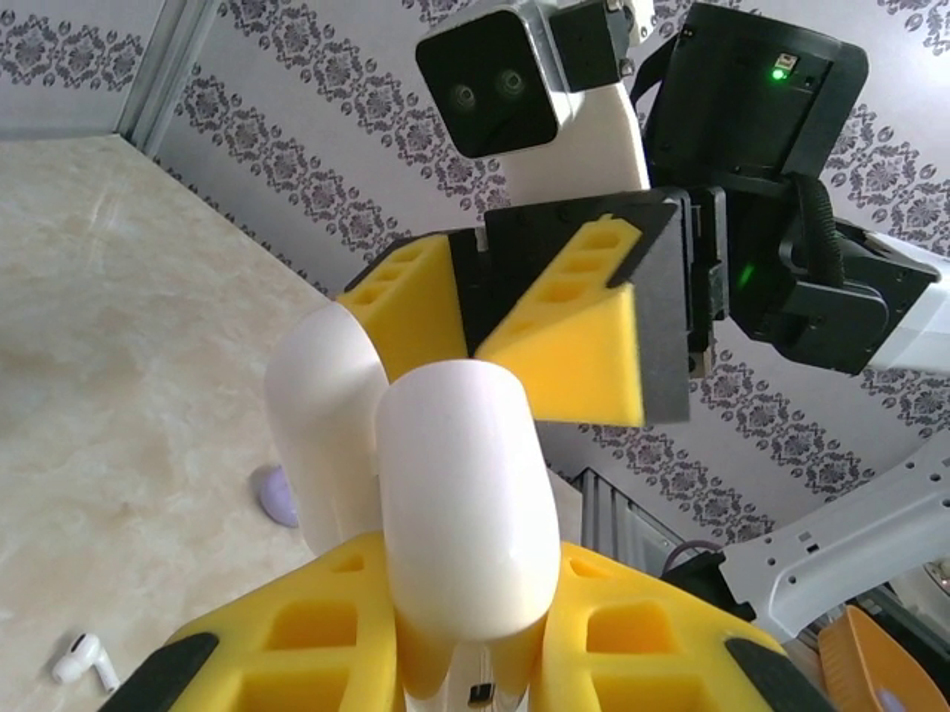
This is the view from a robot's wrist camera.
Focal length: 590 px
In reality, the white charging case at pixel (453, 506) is 2.0 centimetres wide.
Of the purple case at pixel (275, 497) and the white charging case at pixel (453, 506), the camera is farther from the purple case.
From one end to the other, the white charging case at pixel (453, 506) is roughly 3.3 centimetres.
